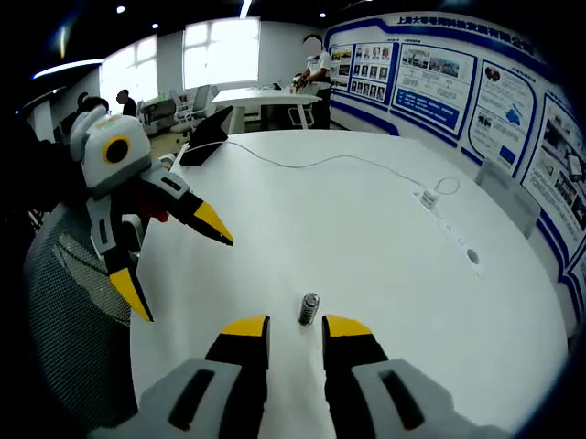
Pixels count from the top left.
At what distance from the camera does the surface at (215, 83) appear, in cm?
Estimated at 300.1 cm.
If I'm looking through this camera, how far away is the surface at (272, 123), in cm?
That's 232.9 cm.
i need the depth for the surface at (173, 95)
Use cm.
About 243.1 cm from the camera.
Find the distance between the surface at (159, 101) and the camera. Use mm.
I'd say 2684 mm.
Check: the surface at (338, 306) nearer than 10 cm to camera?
No.
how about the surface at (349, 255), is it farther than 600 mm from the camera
No.
